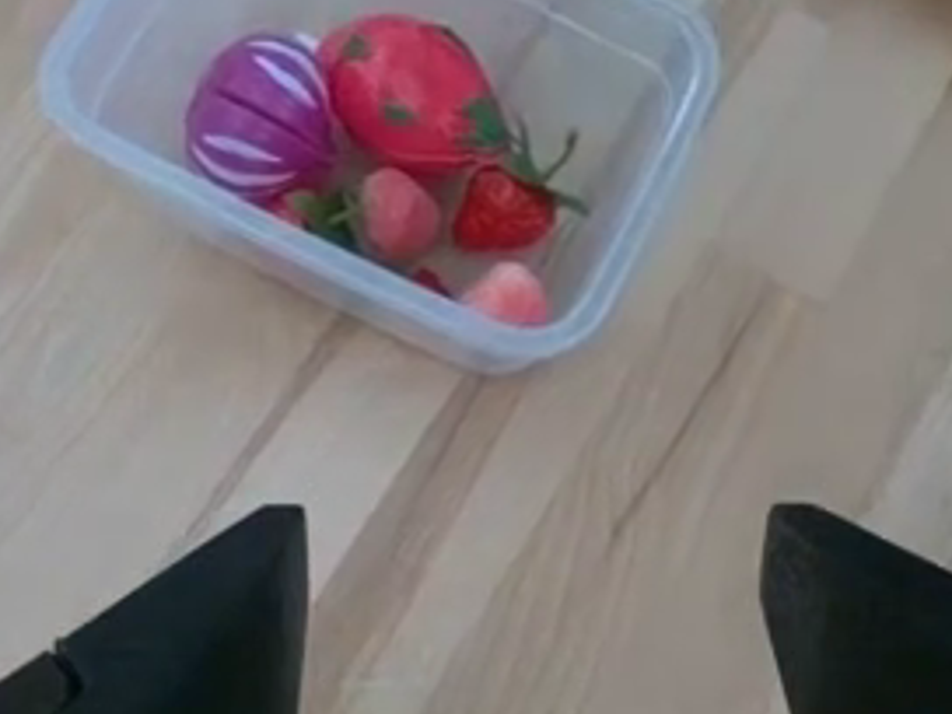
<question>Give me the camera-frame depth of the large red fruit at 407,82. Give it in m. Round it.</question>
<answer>0.36</answer>
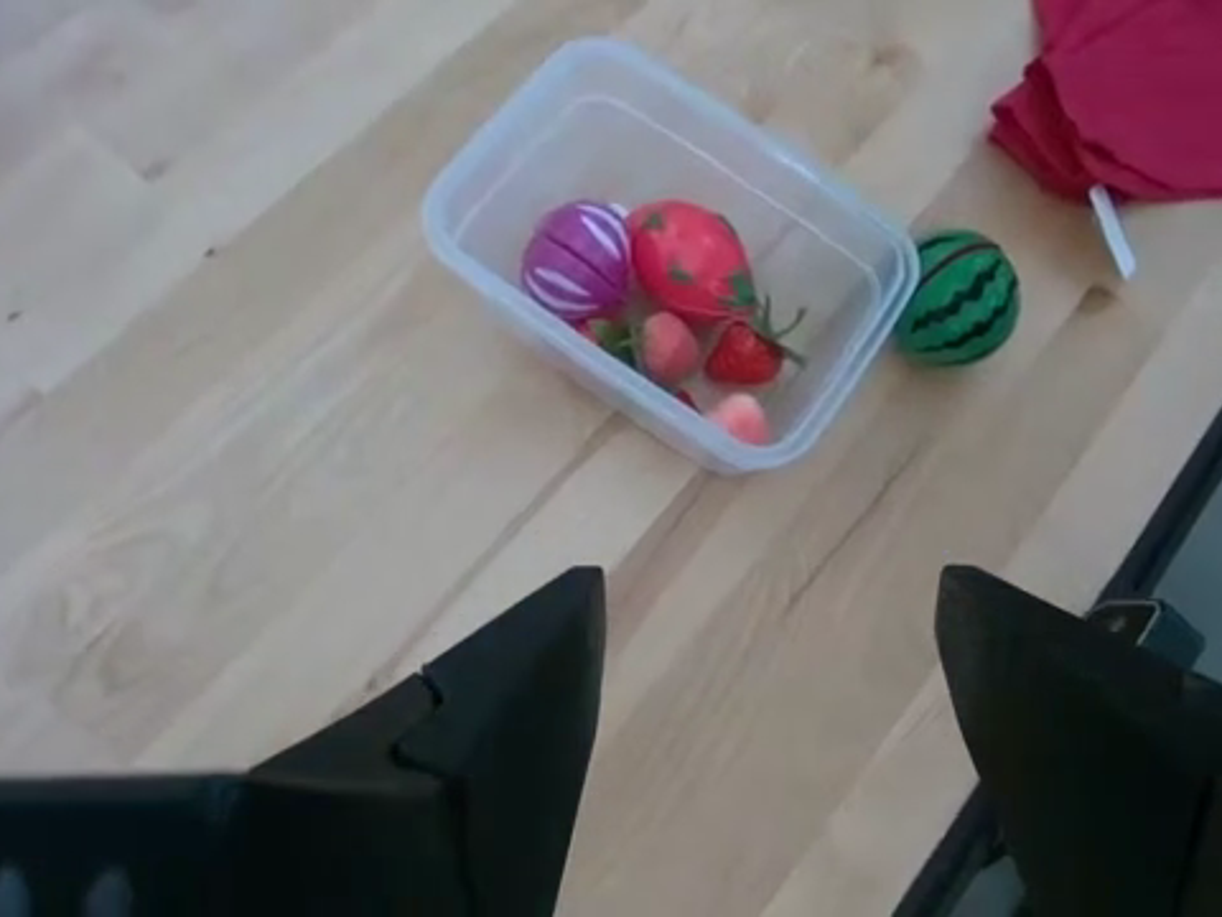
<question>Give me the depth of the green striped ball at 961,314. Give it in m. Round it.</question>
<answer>0.36</answer>
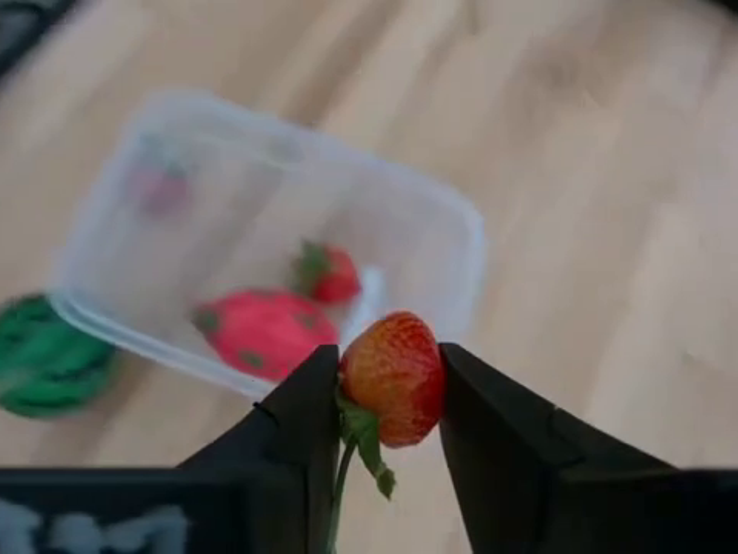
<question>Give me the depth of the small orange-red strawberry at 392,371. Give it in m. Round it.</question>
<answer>0.09</answer>
